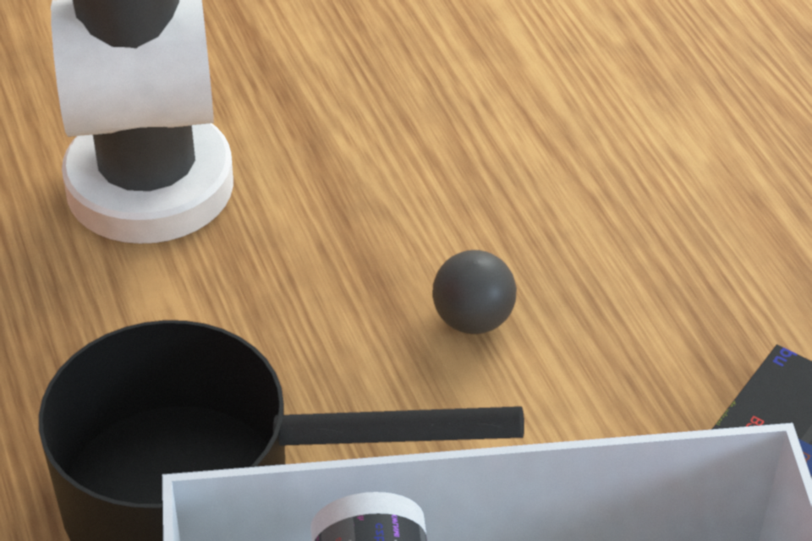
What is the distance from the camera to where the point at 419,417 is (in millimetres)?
1212

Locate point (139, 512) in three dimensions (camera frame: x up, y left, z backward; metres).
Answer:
(-0.161, 0.177, -1.184)

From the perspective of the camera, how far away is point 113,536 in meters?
1.213

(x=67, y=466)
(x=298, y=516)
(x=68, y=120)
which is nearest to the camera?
(x=298, y=516)

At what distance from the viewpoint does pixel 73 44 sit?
1.380 m

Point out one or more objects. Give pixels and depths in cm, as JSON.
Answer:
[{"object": "pot", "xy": [194, 423], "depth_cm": 134.8}]

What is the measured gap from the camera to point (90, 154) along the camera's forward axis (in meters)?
1.514

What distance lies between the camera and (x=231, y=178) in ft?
4.992

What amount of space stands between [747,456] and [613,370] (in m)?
0.256

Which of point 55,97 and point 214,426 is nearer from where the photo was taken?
point 214,426

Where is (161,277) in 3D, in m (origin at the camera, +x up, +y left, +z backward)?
(-0.006, 0.200, -1.461)

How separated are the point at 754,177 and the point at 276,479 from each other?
62.1 centimetres

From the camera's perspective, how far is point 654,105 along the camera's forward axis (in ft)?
5.308

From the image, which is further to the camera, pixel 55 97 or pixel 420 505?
pixel 55 97

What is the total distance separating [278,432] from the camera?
122.5cm

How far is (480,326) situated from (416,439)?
0.627ft

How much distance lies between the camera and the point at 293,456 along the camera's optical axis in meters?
1.331

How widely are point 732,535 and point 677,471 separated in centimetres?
9.0
